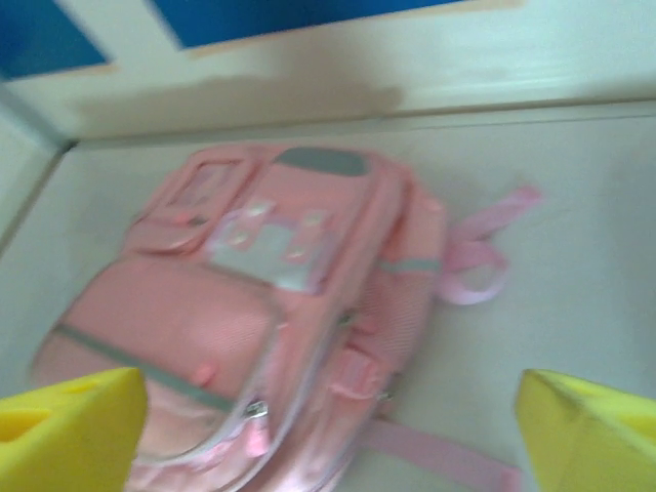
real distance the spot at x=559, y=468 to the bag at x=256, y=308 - 263 millimeters
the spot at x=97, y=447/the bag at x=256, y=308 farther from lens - The bag at x=256, y=308
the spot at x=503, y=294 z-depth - 375 millimeters
